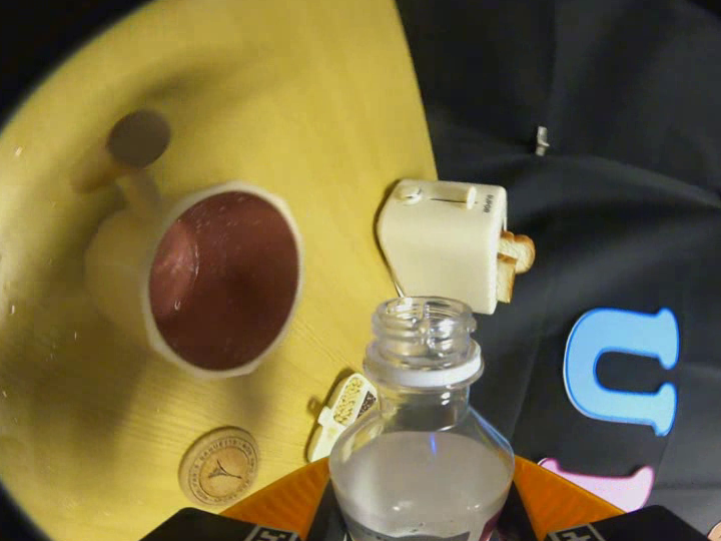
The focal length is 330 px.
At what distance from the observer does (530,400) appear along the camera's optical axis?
52.9 cm

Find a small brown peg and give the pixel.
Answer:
[136, 137]

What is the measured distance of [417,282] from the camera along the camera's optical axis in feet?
1.54

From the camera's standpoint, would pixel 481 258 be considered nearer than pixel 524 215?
Yes

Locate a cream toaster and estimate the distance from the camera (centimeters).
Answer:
(444, 244), 38.0 centimeters

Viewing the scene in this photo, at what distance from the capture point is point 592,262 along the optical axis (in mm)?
655

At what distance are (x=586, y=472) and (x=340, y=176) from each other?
711 millimetres

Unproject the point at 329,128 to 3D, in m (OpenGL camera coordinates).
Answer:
(-0.041, 0.179, -0.331)

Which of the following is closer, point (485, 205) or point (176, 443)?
point (176, 443)

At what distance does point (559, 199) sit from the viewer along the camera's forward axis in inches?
31.48

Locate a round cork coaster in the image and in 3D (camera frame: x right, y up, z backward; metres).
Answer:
(218, 465), at (-0.125, -0.167, -0.201)

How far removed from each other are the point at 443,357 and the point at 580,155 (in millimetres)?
1076

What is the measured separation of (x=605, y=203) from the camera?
0.75m

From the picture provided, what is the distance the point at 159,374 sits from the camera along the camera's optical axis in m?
0.18

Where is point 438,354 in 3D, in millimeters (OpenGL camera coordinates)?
(21, -26, -85)

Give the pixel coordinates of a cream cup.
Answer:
(218,281)

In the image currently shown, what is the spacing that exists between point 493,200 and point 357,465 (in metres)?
0.37

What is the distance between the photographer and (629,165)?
74.2 centimetres

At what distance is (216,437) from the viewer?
207 mm

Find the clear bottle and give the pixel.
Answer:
(422, 446)

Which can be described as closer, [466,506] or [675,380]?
[466,506]

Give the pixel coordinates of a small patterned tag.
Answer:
(340,413)

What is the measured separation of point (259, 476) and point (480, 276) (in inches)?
14.43
